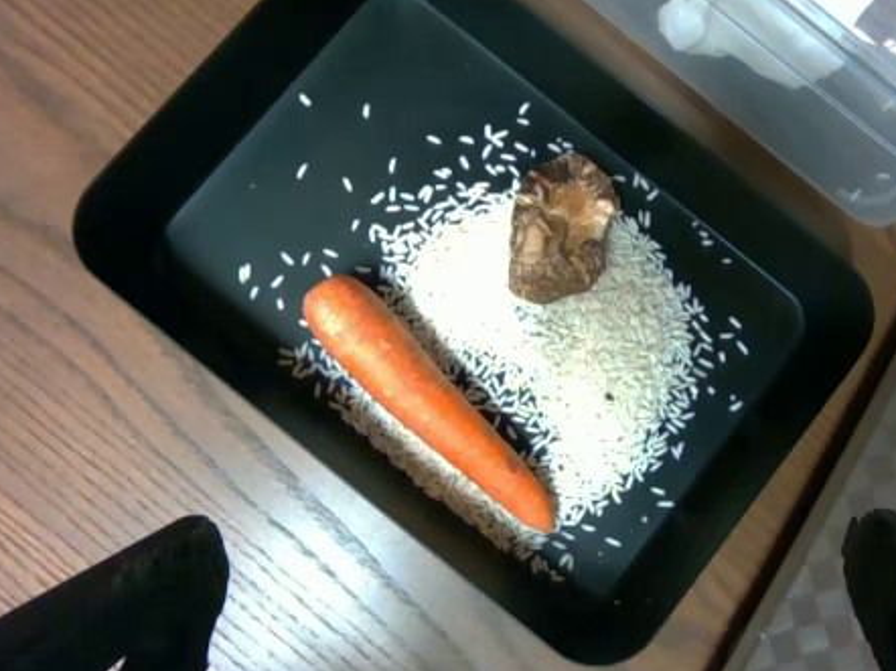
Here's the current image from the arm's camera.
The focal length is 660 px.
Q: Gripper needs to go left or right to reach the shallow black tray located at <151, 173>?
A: left
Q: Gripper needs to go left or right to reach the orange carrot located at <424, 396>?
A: left
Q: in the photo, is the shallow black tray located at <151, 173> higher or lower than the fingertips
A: higher
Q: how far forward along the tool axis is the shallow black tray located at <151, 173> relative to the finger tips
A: 190 millimeters
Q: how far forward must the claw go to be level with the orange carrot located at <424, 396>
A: 148 millimeters
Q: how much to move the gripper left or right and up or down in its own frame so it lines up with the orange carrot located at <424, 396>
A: 44 millimeters to the left, then 70 millimeters down
